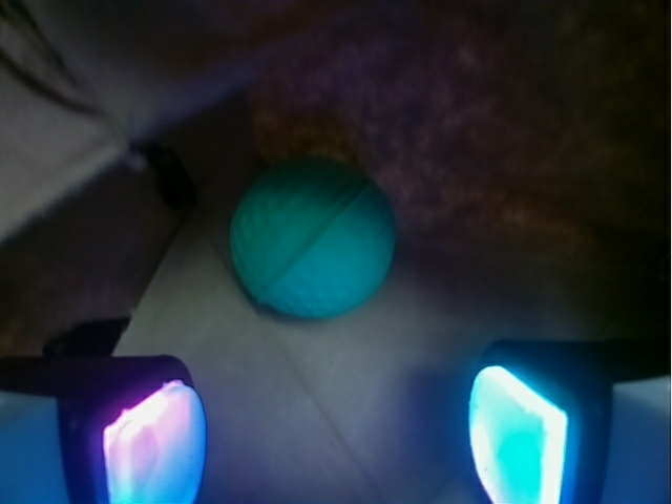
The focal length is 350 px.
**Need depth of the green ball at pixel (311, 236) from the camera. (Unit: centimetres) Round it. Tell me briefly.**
8 centimeters from the camera.

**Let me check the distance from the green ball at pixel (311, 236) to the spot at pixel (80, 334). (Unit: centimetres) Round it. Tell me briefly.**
Close to 7 centimeters.

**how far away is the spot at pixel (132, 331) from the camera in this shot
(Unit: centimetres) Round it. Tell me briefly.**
Looks like 9 centimeters.

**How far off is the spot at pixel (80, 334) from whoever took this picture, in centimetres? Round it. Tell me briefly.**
Approximately 9 centimeters.

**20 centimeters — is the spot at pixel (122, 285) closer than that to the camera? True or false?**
True

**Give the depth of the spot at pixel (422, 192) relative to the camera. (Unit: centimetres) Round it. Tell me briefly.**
I'd estimate 11 centimeters.

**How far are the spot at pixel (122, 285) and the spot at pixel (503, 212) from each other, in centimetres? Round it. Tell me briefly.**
Approximately 11 centimeters.

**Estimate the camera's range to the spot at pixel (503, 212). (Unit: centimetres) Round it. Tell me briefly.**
10 centimeters.

